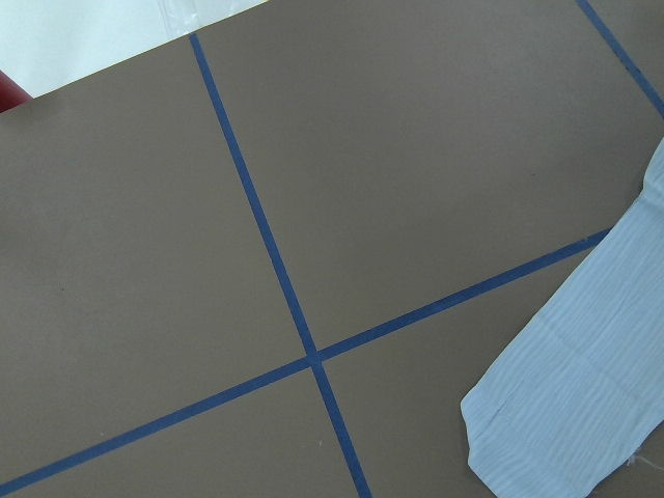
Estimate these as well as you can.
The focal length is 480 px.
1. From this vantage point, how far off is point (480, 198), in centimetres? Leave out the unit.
45.9
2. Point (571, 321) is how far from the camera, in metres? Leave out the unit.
0.415
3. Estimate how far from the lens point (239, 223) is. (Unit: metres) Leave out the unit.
0.481
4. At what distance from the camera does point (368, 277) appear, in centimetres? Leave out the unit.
44.9
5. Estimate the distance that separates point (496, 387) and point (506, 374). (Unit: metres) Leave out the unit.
0.015
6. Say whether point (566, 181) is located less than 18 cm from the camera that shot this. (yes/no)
No
